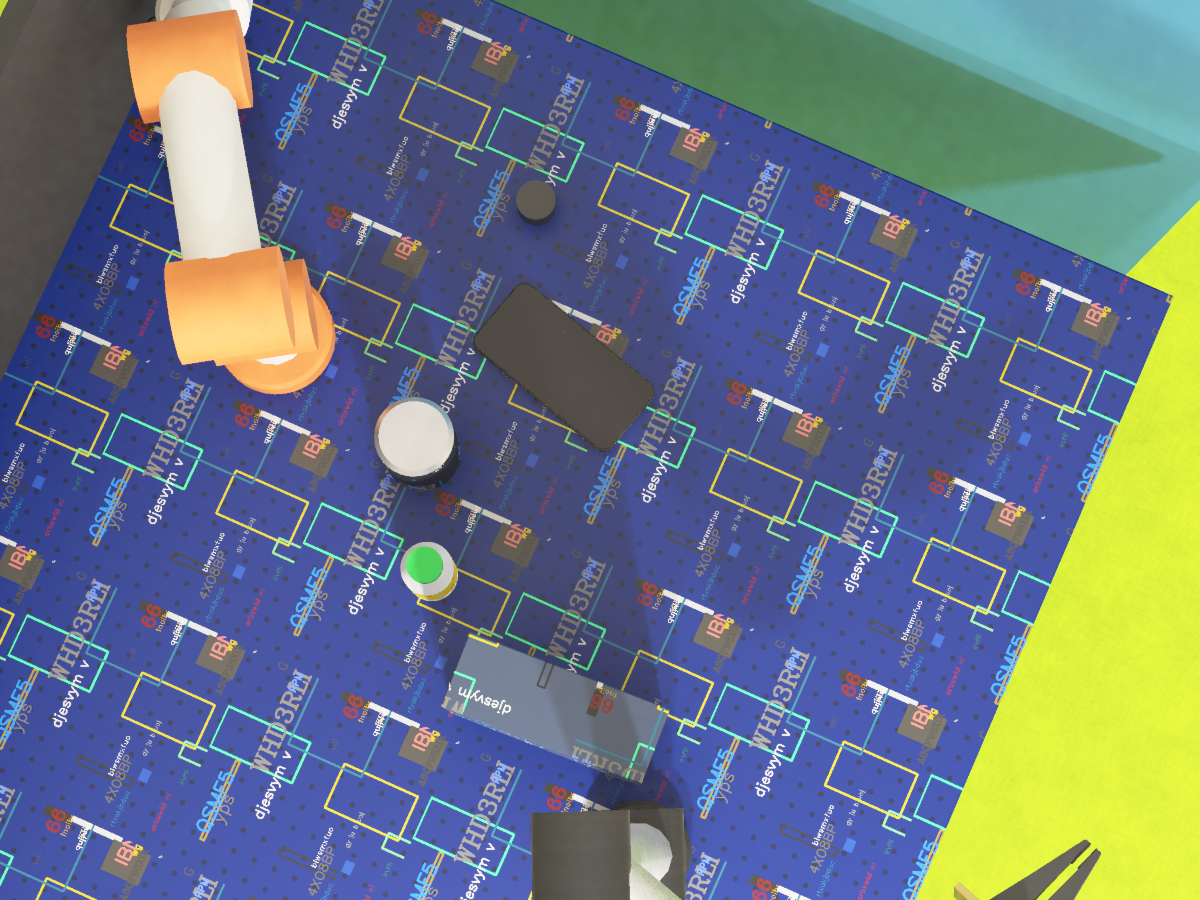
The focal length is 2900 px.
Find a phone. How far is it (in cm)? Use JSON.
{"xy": [563, 367], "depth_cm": 250.9}
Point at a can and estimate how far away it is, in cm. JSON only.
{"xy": [417, 444], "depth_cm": 238.6}
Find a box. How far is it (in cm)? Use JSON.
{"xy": [555, 709], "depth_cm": 227.3}
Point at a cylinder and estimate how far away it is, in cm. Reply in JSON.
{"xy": [536, 203], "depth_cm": 250.7}
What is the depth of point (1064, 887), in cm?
209.8
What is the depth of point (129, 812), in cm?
247.1
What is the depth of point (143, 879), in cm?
246.4
